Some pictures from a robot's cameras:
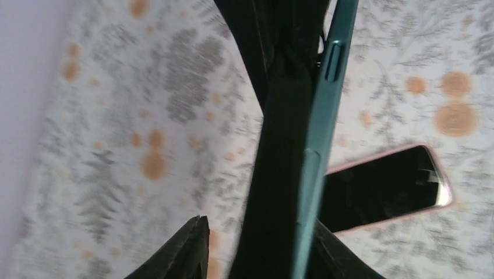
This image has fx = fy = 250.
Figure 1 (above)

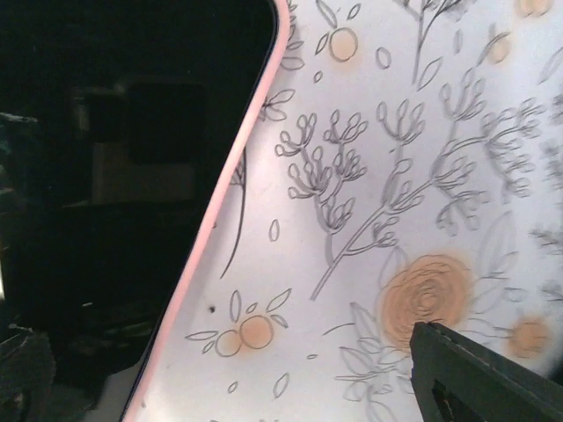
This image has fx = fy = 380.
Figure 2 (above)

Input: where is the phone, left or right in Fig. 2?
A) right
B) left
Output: B)
